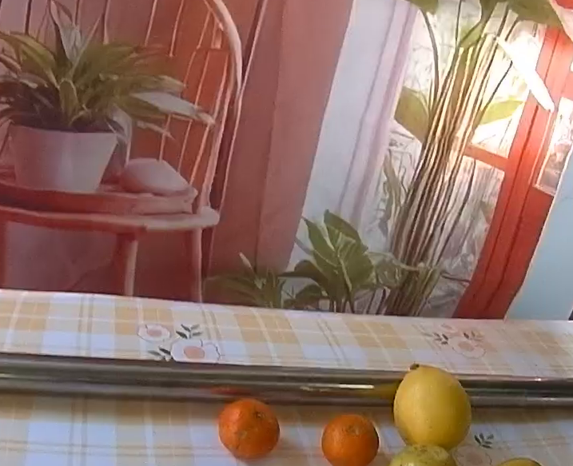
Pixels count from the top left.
Query: Compare pixel column 236, row 447 with pixel column 164, row 241: which one is closer to the camera?
Result: Pixel column 236, row 447
Query: Where along the depth axis is pixel column 274, row 242, counting from the camera? Use centimeters.
Result: 83.7 cm
Query: Depth of pixel column 122, row 96 from the viewer? Use centimeters.
Result: 70.4 cm
Query: Tell me if pixel column 209, row 64 is nearer to the camera than 30 cm.
Result: No
Query: Calculate the distance from pixel column 164, row 241 to pixel column 236, row 447. Use centimeters.
Result: 48.7 cm
